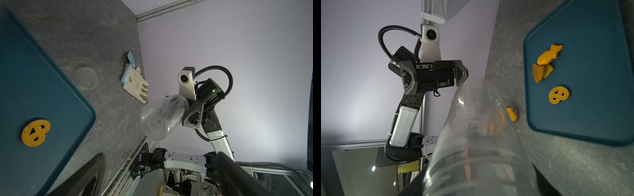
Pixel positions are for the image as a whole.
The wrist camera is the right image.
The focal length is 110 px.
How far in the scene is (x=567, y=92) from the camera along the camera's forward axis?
0.25 meters

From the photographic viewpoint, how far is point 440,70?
0.27 m

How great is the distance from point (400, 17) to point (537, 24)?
631 mm

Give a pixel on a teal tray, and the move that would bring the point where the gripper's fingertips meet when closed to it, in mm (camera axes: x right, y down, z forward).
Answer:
(592, 67), offset (228, -102, 126)

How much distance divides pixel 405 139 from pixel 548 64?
0.50m

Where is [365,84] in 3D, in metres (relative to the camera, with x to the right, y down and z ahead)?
(-0.615, -0.052, 0.597)

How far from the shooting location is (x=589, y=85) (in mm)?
223

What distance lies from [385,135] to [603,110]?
3.299ft

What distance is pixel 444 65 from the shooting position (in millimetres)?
269

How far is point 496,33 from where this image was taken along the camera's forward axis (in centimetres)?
62.3

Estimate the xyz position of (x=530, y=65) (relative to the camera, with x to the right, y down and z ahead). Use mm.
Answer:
(177, -95, 371)

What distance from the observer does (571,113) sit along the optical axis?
0.821ft

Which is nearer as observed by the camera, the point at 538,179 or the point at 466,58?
the point at 538,179

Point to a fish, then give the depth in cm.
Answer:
(549,54), 28.9 cm

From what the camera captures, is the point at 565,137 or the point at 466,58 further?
the point at 466,58

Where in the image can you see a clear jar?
(473,136)

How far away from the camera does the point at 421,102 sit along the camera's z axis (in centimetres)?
32.7

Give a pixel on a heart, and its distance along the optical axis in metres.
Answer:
(538,72), 0.315 metres

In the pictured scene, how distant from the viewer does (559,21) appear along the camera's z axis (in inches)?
11.28

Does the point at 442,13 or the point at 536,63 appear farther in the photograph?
the point at 442,13

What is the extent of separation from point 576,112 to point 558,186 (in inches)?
6.92
